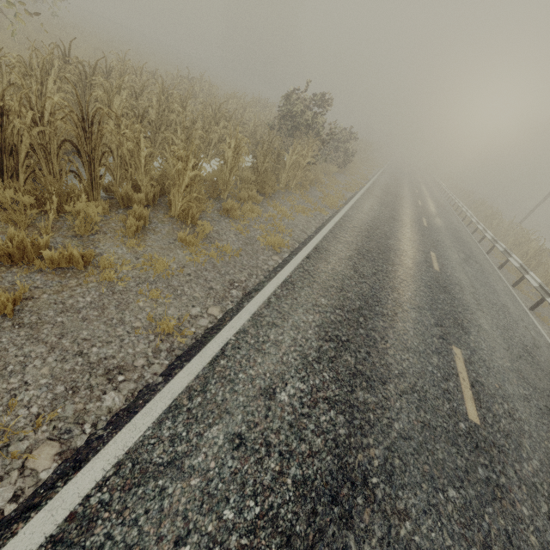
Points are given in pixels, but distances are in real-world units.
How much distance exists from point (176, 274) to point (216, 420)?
2.49 m

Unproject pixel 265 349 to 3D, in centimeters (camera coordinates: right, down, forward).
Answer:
(-12, 100, 370)

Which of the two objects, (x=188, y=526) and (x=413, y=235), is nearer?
(x=188, y=526)

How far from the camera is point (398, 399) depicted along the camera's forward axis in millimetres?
3789

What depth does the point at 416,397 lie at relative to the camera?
395 cm

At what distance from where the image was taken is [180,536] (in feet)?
6.54

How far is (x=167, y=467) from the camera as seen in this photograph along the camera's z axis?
2.30m

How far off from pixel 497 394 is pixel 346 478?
3723 mm

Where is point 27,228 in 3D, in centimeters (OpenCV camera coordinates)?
(-368, -70, 409)

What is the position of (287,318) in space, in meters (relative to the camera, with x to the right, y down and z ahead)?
(0.20, 0.69, 4.36)

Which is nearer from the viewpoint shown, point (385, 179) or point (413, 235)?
point (413, 235)

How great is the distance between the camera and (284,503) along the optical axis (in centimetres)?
237

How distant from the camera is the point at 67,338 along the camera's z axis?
3.01 m

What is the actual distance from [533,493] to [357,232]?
6.97m

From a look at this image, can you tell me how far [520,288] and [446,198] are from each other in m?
25.0

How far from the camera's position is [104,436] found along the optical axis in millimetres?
2369

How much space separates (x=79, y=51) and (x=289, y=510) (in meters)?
21.9

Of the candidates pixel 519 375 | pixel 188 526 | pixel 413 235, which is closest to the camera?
pixel 188 526

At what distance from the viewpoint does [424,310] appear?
245 inches

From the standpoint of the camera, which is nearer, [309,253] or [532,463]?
[532,463]

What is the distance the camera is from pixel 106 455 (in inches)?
88.0

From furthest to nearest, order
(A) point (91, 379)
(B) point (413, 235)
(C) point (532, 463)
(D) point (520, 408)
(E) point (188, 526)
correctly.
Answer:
(B) point (413, 235), (D) point (520, 408), (C) point (532, 463), (A) point (91, 379), (E) point (188, 526)

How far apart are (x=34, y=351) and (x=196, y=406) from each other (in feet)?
5.69
